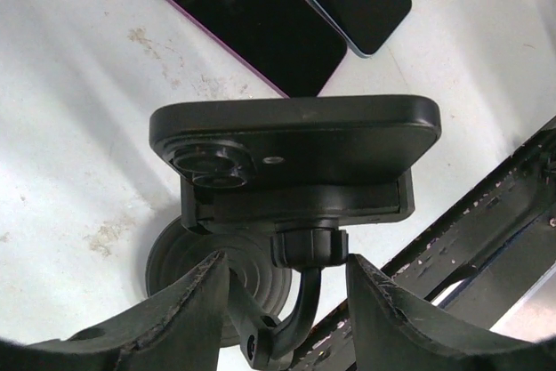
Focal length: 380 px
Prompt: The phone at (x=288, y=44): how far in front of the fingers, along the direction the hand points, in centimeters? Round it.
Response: 21 centimeters

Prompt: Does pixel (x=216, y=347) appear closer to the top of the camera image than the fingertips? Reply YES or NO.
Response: NO

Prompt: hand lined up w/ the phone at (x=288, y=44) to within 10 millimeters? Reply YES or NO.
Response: NO

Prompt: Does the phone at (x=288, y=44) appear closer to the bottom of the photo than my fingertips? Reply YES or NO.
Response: NO

